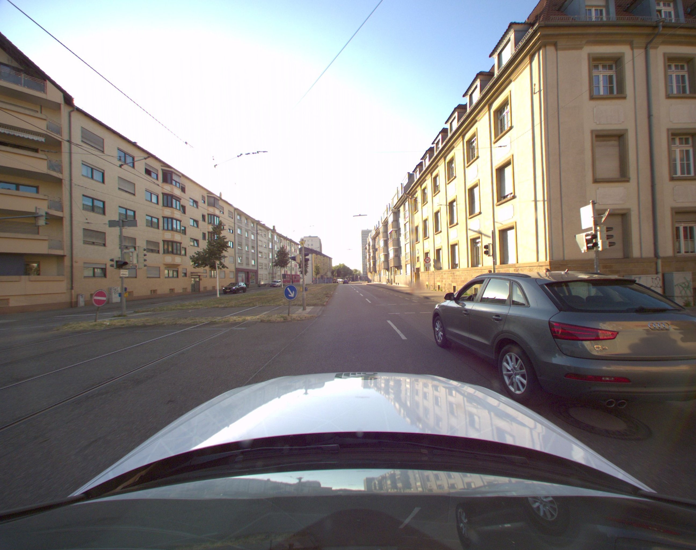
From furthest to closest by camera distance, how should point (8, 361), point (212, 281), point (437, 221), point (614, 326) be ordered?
point (212, 281)
point (437, 221)
point (8, 361)
point (614, 326)

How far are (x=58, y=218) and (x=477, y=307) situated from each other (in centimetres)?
2859

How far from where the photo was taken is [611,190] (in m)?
11.2

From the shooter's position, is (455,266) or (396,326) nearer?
(396,326)

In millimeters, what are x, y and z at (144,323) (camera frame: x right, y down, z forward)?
(-8027, 1902, 10046)

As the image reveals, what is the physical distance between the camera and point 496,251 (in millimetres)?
14844

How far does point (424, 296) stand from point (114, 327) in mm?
17220

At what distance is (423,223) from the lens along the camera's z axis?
27.6 metres

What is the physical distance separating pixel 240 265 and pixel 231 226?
777 centimetres

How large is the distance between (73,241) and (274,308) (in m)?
19.4

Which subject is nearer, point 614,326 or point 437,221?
point 614,326

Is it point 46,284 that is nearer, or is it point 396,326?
point 396,326

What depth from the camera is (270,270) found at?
70241 mm

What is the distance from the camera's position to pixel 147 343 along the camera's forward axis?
21.1 ft

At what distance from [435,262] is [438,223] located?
3.58 m

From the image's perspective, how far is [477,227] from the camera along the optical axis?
1678 cm

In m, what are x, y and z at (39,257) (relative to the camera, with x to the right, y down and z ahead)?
(-23.09, -1.15, 19.19)

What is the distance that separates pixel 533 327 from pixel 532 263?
36.1ft

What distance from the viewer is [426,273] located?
26858mm

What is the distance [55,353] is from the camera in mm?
5923

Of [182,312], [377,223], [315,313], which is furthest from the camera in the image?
[377,223]

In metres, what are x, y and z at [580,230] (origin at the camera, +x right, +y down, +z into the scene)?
(9.65, -1.78, 11.04)

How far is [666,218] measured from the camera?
1119 cm
